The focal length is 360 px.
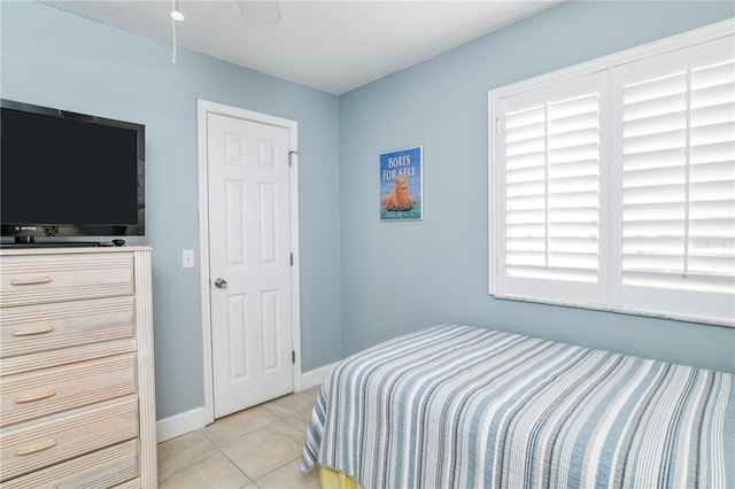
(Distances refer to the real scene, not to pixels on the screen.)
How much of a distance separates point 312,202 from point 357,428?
2.02 metres

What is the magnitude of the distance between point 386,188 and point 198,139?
1422 millimetres

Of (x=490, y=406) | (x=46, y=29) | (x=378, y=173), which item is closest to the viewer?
(x=490, y=406)

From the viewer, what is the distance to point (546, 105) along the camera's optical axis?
6.73 feet

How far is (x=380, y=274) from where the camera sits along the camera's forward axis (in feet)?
10.0

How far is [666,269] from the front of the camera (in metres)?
1.70

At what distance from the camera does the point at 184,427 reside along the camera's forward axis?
97.3 inches

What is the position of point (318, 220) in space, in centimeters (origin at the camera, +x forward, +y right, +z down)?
(324, -44, -21)

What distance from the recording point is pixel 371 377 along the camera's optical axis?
1.62 metres

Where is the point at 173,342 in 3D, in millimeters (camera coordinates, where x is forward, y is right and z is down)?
(2439, -1298, 659)

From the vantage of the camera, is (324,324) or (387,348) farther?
(324,324)

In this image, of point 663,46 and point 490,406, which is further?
point 663,46

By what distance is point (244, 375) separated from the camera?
280 centimetres

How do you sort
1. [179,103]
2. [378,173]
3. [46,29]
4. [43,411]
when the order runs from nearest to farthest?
[43,411] < [46,29] < [179,103] < [378,173]

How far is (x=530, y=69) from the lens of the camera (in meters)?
2.13

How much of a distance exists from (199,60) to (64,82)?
0.80 metres

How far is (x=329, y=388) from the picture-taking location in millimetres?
1798

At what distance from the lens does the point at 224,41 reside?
235cm

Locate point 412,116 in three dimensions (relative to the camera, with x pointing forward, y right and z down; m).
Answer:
(2.75, 0.34, -0.97)

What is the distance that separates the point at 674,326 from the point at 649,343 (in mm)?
137

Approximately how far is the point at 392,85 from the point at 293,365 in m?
2.45

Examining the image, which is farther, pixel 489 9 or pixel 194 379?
pixel 194 379

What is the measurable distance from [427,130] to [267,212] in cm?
139
